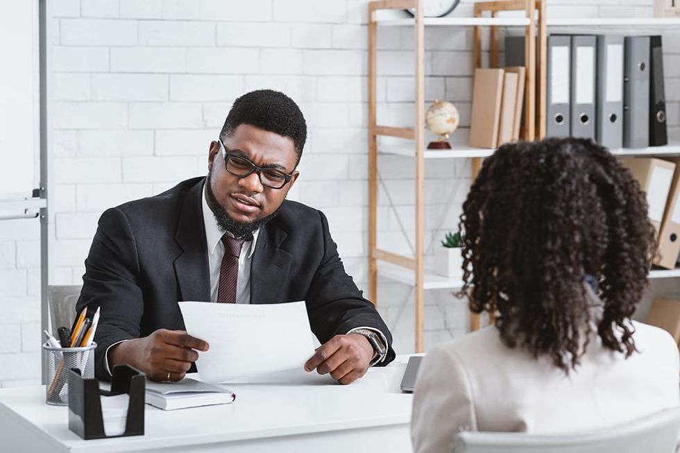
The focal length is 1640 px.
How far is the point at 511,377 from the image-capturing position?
6.36ft

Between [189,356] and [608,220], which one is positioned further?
[189,356]

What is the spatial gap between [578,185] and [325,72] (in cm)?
392

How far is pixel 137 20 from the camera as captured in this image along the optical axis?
17.8 ft

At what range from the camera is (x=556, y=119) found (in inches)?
226

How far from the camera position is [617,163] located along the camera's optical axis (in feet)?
6.67

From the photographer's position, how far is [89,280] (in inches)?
141

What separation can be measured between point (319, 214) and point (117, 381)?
4.30 feet

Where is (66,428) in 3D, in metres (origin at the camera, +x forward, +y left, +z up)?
(2.70, 0.45, -0.33)

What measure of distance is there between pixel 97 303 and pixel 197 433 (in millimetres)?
916

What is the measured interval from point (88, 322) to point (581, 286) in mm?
1273

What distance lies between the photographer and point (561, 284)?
1.89 metres

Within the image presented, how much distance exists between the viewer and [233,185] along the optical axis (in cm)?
372

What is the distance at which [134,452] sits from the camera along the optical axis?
8.44 ft

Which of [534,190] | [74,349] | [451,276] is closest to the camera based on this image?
[534,190]

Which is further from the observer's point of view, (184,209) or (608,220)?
(184,209)

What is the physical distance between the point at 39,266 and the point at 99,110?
0.55m

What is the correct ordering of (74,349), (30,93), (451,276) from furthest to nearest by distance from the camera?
1. (451,276)
2. (30,93)
3. (74,349)

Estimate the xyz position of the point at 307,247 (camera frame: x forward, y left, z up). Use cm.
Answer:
(397, 8, -5)

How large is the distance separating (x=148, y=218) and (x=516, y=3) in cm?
247

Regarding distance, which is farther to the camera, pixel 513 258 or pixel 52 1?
pixel 52 1

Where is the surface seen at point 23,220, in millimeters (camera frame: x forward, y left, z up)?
(5304, 1020, 18)

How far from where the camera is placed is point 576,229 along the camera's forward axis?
1.89 m
